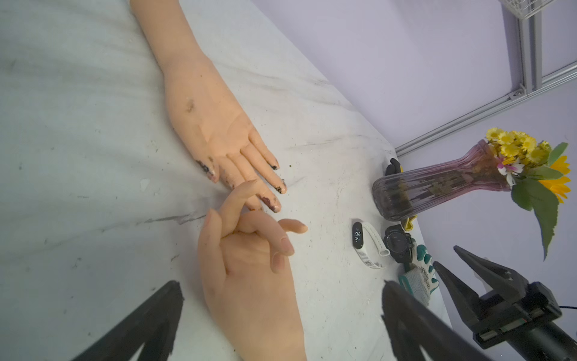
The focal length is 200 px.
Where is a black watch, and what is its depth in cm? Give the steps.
Pixel: (397, 239)
Edges: (390, 252), (410, 236)
Span in pixels = √((410 - 390)² + (252 - 236)²) = 26 px
Real span ≈ 4.9 cm
Depth = focal length · real span / span in pixels = 200 · 4.9 / 26 = 37.7 cm
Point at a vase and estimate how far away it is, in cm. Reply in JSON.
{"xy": [407, 192], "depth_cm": 45.2}
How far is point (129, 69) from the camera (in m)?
0.191
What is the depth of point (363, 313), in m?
0.302
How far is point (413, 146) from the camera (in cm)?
81.8
